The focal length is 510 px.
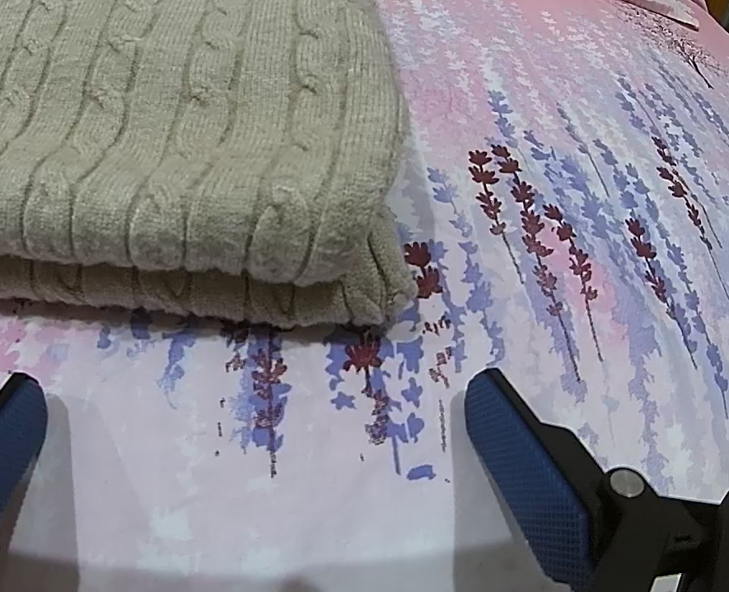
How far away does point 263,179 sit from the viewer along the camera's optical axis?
96 millimetres

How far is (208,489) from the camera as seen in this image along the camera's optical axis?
100 millimetres

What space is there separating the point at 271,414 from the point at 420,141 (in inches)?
4.32

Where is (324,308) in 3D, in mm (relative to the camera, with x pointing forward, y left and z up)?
(117, 9, -3)

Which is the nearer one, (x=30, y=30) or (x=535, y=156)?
(x=30, y=30)

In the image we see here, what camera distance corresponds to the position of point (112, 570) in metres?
0.085

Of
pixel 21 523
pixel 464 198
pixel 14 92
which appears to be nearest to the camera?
pixel 21 523

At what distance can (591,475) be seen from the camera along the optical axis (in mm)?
78

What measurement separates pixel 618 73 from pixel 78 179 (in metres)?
0.272

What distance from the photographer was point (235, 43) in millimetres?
119

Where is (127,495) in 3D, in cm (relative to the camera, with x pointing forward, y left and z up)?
(9.5, 4.9, -4.5)

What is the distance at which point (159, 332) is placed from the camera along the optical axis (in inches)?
4.65

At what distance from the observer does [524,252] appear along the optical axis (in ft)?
0.498

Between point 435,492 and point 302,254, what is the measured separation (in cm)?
6.1

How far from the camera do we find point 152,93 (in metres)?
0.112

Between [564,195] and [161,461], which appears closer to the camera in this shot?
[161,461]

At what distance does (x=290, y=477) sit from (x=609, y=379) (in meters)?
0.091

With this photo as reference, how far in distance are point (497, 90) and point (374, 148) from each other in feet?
0.424

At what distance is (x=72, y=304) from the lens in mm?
117

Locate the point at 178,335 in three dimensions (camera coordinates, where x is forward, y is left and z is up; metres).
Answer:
(0.118, 0.045, -0.010)

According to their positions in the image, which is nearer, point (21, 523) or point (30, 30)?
point (21, 523)

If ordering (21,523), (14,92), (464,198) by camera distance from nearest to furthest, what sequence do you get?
(21,523) < (14,92) < (464,198)

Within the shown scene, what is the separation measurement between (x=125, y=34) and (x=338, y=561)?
0.144 metres
